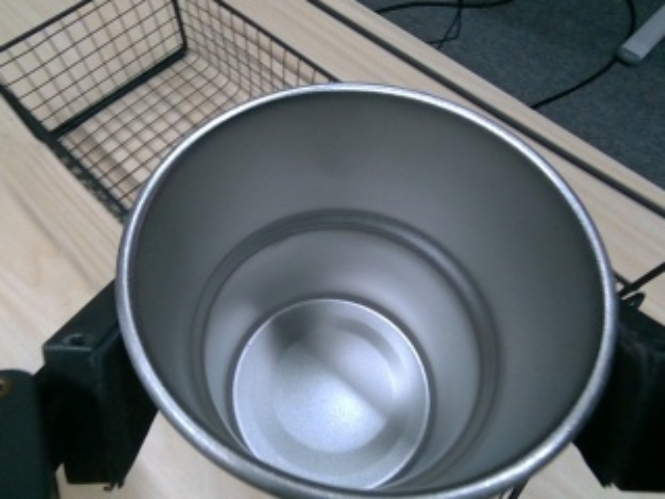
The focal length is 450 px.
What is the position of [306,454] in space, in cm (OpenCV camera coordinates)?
(-0.6, 4.5, 9.8)

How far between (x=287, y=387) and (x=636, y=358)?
0.225 feet

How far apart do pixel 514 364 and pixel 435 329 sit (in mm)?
24

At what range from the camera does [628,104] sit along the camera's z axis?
52.20 inches

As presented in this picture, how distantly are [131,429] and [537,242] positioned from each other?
0.07 meters

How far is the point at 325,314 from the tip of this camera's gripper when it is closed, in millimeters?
11

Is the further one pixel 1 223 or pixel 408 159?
pixel 1 223

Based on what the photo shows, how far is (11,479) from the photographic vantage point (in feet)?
0.15

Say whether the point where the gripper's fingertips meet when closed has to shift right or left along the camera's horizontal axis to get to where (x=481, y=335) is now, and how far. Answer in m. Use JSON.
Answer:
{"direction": "right", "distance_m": 0.028}

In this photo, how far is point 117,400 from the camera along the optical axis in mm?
65

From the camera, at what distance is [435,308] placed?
0.331 feet

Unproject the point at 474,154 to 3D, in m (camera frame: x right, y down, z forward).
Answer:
(0.024, -0.016, 0.079)

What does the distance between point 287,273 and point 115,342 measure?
48mm

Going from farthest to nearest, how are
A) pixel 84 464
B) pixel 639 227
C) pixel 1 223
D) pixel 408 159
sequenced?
pixel 639 227, pixel 1 223, pixel 408 159, pixel 84 464

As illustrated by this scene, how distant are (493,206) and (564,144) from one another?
32.8cm

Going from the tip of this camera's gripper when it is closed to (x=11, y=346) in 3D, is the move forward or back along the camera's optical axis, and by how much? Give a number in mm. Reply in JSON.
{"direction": "forward", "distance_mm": 149}

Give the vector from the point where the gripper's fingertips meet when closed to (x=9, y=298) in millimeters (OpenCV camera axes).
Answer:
(-209, 25, 162)

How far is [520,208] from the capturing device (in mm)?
78

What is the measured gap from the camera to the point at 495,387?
0.08m

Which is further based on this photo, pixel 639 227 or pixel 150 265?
pixel 639 227

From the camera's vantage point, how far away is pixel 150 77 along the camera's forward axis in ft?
1.20

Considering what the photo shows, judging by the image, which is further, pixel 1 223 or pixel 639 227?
pixel 639 227

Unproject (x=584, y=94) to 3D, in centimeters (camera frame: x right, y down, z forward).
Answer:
(71.5, -44.1, 133.1)

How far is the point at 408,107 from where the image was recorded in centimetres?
7.8

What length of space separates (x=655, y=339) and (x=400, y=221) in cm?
4.8

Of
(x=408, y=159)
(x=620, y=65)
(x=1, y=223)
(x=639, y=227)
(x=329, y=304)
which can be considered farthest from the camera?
(x=620, y=65)

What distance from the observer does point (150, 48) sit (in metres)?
0.38
